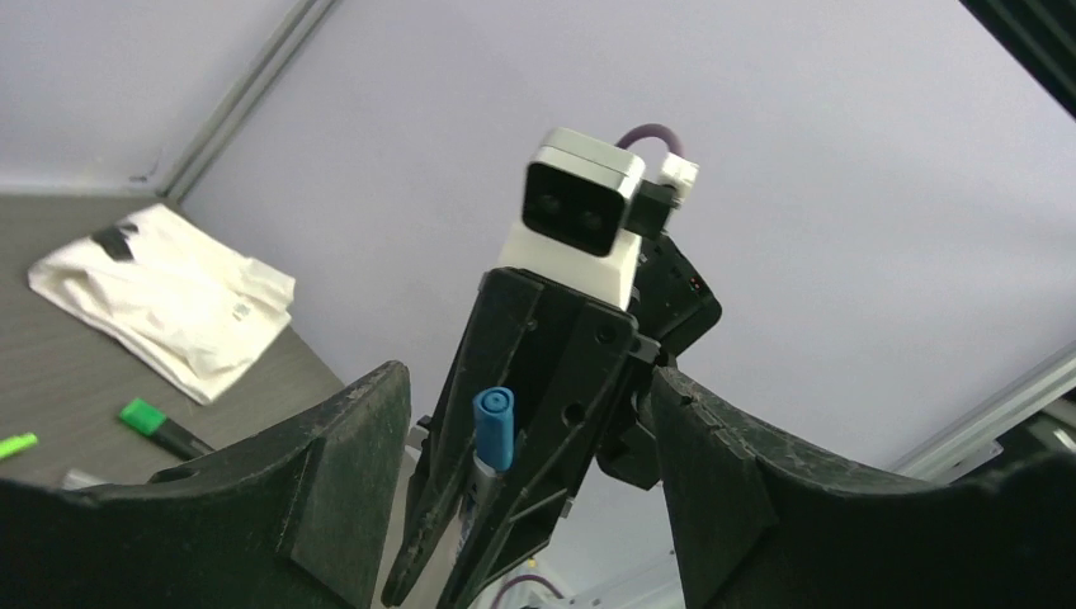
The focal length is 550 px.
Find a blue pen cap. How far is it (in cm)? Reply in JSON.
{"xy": [495, 402], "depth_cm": 18.2}
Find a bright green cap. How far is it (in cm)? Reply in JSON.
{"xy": [140, 415], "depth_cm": 52.7}
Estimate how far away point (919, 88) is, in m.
0.660
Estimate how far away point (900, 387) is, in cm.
72.4
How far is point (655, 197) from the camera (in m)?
0.215
